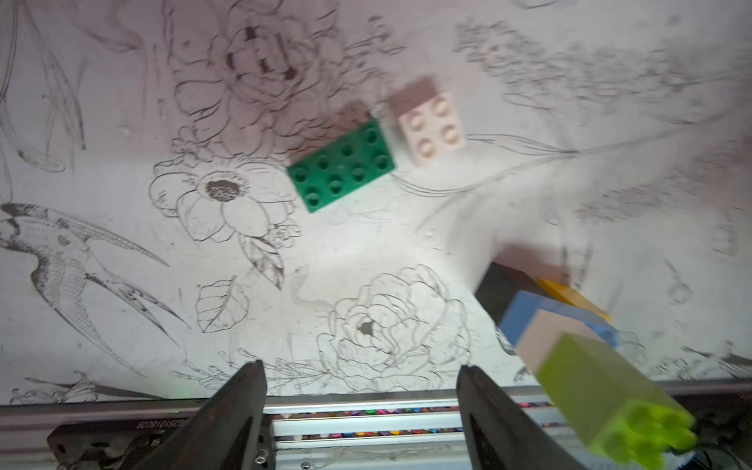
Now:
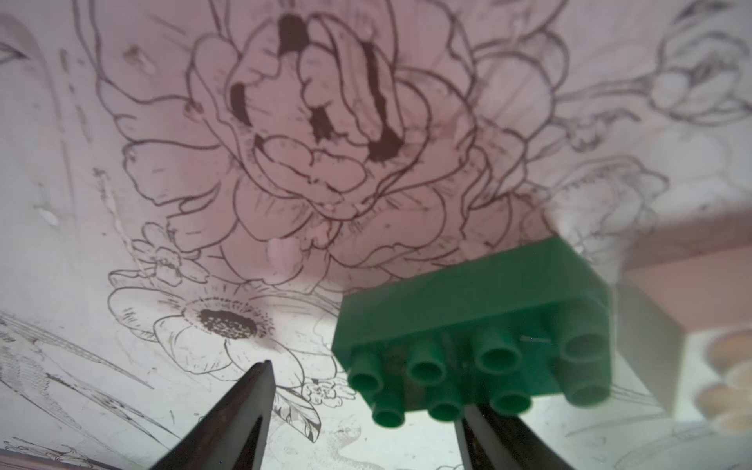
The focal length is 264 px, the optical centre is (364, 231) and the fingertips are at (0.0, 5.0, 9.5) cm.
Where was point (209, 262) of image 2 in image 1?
[214, 146]
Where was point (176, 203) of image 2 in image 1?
[199, 112]
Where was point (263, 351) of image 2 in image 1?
[244, 208]
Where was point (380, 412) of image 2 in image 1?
[308, 199]
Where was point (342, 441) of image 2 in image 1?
[298, 282]
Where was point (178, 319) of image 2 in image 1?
[192, 193]
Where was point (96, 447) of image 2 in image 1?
[107, 363]
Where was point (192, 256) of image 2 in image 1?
[205, 144]
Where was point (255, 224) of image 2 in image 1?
[238, 118]
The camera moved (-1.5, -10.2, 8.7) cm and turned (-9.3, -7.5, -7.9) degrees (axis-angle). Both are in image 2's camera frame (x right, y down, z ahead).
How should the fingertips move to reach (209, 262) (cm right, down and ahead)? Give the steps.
In image 1: (214, 146)
Lens distortion: small
Without the rotation = (214, 146) rotated by (9.3, 7.5, 7.9) degrees = (264, 85)
Shift in y = 85 - 262 = -177 px
Pixels from centre = 85 - 231 = -146 px
Depth = (focal length * move down - pixels from centre * move ahead) / shift = (264 * (-10.2) - (-146) * 8.7) / (-177) = (-2692.8 - (-1270.2)) / (-177) = -1422.6 / (-177) = 8.0 cm
Right of the camera = (x - centre x) * depth / focal length = (209 - 364) * 8.0 / 264 = -4.7 cm
Down from the camera = (y - centre y) * depth / focal length = (262 - 231) * 8.0 / 264 = 0.9 cm
Offset = (right, down, depth) - fingertips = (-4.7, 0.9, 8.0) - (0.0, 5.0, 9.5) = (-4.7, -4.1, -1.5) cm
Is that point where the fingertips would close? no
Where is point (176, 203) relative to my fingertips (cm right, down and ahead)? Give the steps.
In image 1: (199, 112)
Lens distortion: small, but non-square pixels can throw off triangulation
Depth: about 7.7 cm
Right of the camera = (x - centre x) * depth / focal length = (176 - 364) * 7.7 / 264 = -5.5 cm
Down from the camera = (y - centre y) * depth / focal length = (203 - 231) * 7.7 / 264 = -0.8 cm
Offset = (right, down, depth) - fingertips = (-5.5, -0.8, 7.7) - (0.0, 5.0, 9.5) = (-5.5, -5.8, -1.8) cm
Is that point where the fingertips would close? no
